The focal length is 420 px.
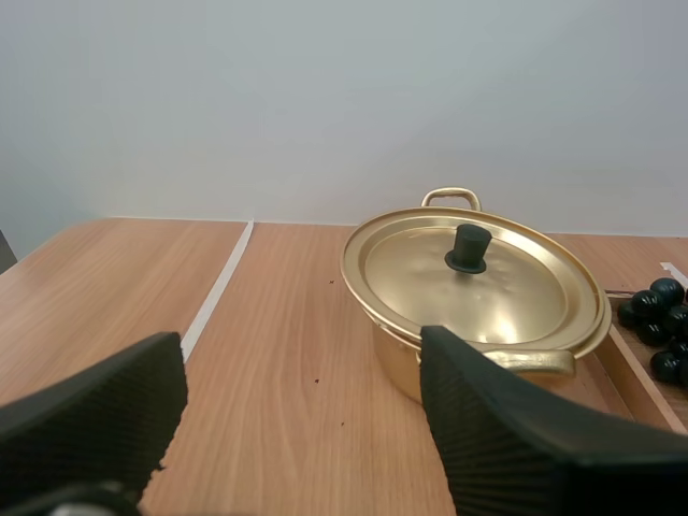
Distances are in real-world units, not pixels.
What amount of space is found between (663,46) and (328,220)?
36.7 centimetres

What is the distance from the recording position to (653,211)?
46.5 centimetres

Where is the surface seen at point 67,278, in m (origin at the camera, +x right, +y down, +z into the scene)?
(-0.274, 0.021, 0.399)

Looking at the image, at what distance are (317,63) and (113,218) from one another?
0.316 metres

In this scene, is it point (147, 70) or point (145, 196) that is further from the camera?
point (145, 196)

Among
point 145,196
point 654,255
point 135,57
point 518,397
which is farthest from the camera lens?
point 145,196

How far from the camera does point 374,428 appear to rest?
261 millimetres

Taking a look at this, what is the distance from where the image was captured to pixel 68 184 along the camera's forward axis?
19.27 inches

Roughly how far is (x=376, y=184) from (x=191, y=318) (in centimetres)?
24.1

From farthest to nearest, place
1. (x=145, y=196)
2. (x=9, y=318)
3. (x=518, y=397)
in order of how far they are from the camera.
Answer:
(x=145, y=196) → (x=9, y=318) → (x=518, y=397)

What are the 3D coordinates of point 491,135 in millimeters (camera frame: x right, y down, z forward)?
(146, -126, 433)

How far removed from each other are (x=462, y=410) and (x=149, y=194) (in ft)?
1.621

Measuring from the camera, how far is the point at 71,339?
327 millimetres

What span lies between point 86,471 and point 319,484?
0.179 m

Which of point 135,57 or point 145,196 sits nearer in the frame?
point 135,57

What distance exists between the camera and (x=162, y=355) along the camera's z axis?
0.108 meters

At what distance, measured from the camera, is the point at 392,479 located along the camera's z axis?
0.760 feet

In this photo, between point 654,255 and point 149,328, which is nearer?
point 149,328

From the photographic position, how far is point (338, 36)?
1.277 ft

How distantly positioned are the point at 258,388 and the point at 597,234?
0.417 metres

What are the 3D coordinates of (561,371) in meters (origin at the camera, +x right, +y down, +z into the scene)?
(0.096, 0.053, 0.191)

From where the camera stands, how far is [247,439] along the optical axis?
25.3cm

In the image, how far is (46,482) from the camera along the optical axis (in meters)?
0.067
